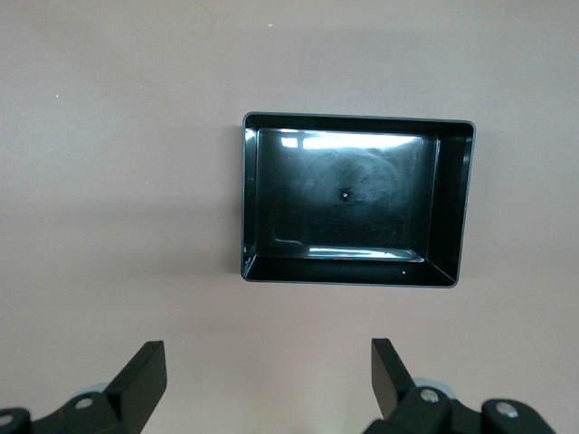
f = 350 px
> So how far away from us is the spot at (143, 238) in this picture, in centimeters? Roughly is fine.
It's roughly 60 cm from the lens.
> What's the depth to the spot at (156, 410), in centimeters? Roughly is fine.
66 cm, roughly.
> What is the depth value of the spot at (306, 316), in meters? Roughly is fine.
0.63 m from the camera.
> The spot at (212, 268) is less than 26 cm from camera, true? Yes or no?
No.
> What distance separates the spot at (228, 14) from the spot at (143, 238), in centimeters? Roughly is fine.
Close to 39 cm.
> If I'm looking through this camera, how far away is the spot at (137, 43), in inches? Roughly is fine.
The camera is 22 in from the spot at (137, 43).
